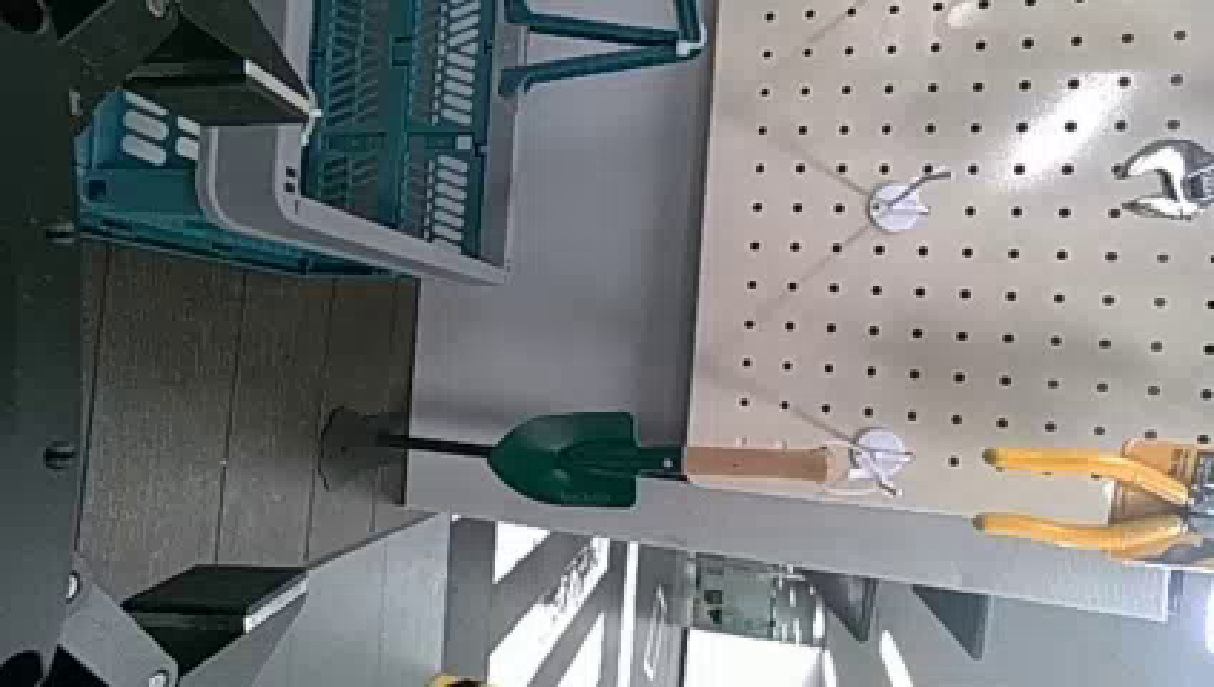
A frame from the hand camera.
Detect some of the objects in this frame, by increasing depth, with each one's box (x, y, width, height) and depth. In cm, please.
yellow handled pliers: [973, 449, 241, 109], 32.8 cm
green garden trowel: [321, 409, 527, 101], 38.5 cm
teal plastic basket: [304, 0, 191, 258], 39.5 cm
beige pegboard: [690, 0, 524, 521], 43.2 cm

